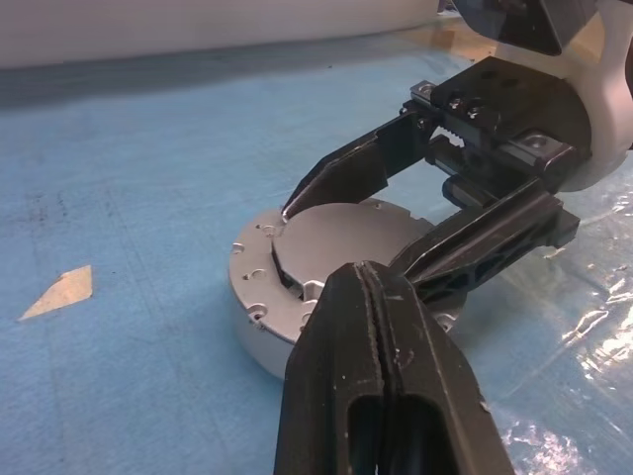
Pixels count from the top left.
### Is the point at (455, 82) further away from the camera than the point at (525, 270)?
No

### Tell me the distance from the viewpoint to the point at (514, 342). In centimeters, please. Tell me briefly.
The point at (514, 342) is at a depth of 17.1 cm.

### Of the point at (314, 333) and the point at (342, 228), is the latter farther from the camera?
Yes

